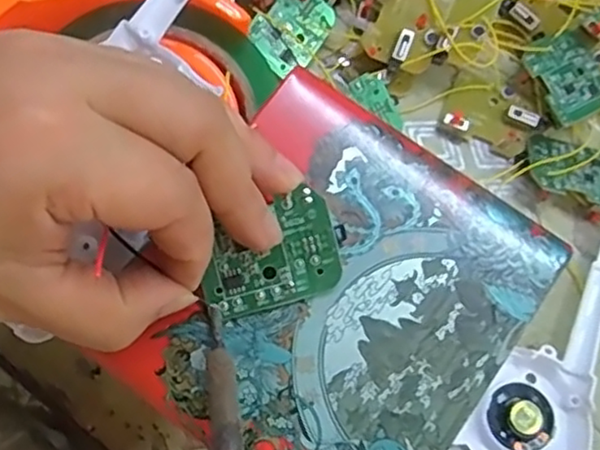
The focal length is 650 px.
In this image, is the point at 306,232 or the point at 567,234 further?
the point at 567,234

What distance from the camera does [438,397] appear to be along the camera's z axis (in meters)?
0.197

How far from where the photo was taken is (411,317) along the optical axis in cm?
20.2

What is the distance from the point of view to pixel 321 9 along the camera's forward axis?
12.45 inches

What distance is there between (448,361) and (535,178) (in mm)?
140

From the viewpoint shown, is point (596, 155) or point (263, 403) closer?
point (263, 403)

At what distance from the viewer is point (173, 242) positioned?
0.526 ft

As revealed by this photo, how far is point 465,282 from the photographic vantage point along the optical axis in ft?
0.679

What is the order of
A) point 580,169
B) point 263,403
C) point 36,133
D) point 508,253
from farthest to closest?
1. point 580,169
2. point 508,253
3. point 263,403
4. point 36,133

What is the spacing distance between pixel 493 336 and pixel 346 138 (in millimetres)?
76

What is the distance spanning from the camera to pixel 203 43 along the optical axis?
0.829 ft

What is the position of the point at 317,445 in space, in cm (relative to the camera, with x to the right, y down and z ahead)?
(0.5, 6.4, 18.8)

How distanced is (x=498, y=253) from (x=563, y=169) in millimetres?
122

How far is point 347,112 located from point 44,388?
17.2 centimetres

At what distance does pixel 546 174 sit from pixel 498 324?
0.128m

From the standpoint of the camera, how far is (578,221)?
320 mm

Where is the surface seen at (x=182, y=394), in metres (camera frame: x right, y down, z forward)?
(-0.035, 0.050, 0.188)

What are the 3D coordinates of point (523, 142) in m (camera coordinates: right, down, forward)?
(0.104, -0.038, 0.324)

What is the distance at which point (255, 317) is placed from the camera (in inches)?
7.74

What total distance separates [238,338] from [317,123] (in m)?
0.075

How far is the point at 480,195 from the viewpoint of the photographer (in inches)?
8.52

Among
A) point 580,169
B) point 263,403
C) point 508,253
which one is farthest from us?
point 580,169
